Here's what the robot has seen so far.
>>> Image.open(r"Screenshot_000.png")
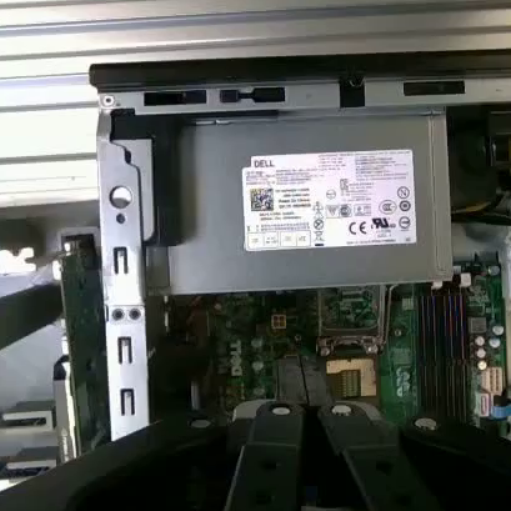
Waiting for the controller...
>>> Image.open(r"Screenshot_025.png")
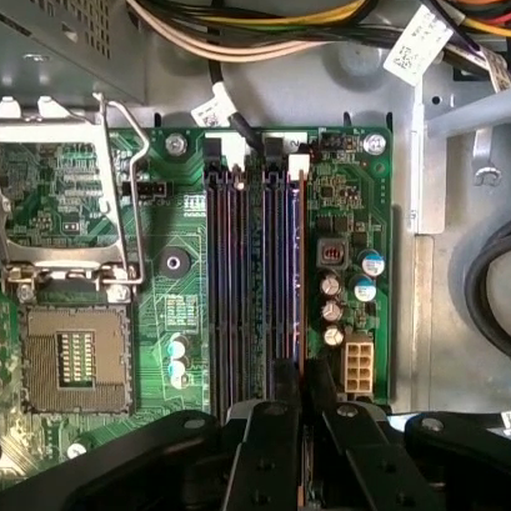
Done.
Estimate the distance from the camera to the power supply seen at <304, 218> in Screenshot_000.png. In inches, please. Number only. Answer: 8.8
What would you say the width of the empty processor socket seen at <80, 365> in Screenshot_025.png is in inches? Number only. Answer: 1.6
